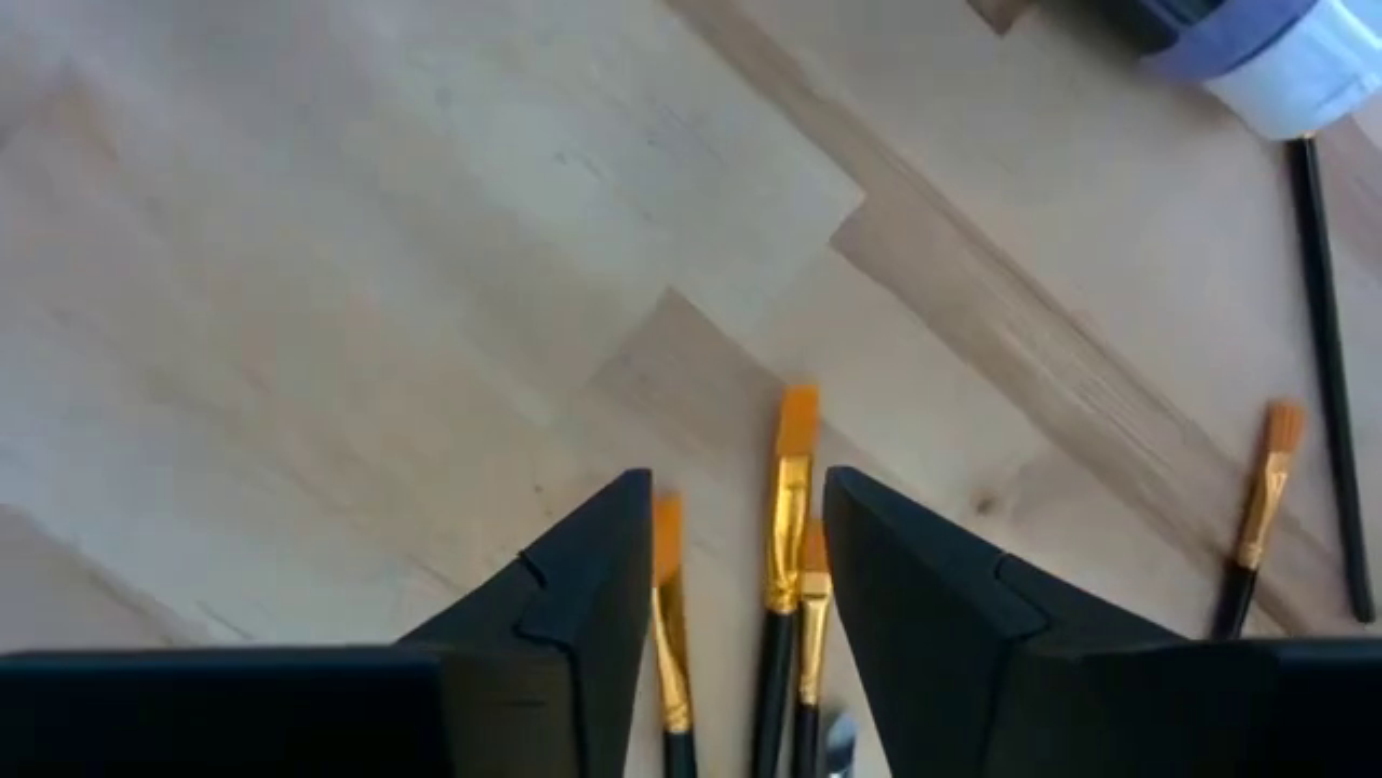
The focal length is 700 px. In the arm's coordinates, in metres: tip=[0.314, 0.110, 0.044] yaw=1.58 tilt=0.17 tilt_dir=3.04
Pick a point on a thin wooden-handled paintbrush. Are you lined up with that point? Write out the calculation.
Thin wooden-handled paintbrush: pixel (1283, 431)
Where the gripper would land: (728, 415)
Error right in the picture: about 0.138 m
Error up in the picture: about -0.006 m
Picture right, in the arm's axes = (cos(yaw), sin(yaw)) = (cos(1.58), sin(1.58)) = (-0.009, 1.000)
Picture up, in the arm's axes = (-sin(yaw), cos(yaw)) = (-1.000, -0.009)
Move = error right * picture right + error up * picture up = 0.138 * (-0.009, 1.000) + (-0.006) * (-1.000, -0.009) = (0.005, 0.138) m
Target = tip + move = (0.314, 0.110) + (0.005, 0.138) = (0.319, 0.248) m
Distance to move = sqrt(0.005^2 + 0.138^2) = 0.138 m
Lined up (within 0.02 m)? 0.138 >= 0.02, so no
